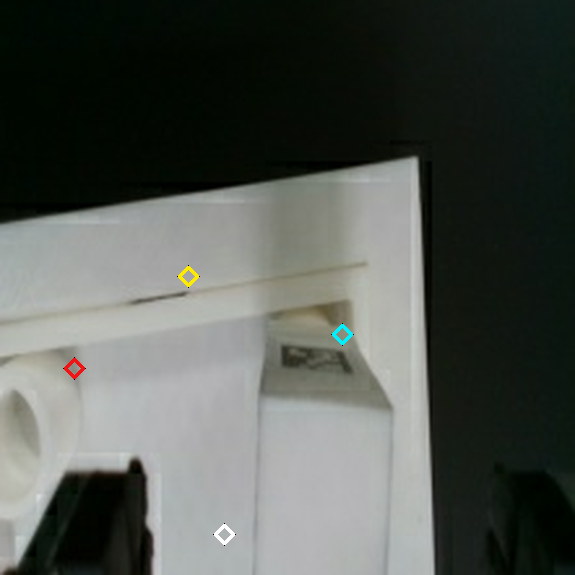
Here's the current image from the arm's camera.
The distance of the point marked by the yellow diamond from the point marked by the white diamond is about 7.2cm.
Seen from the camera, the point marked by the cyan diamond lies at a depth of 14.5cm.
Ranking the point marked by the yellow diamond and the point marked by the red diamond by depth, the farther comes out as the point marked by the red diamond.
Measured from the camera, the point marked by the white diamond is 18.4cm away.
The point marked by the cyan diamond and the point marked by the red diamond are 11.6cm apart.
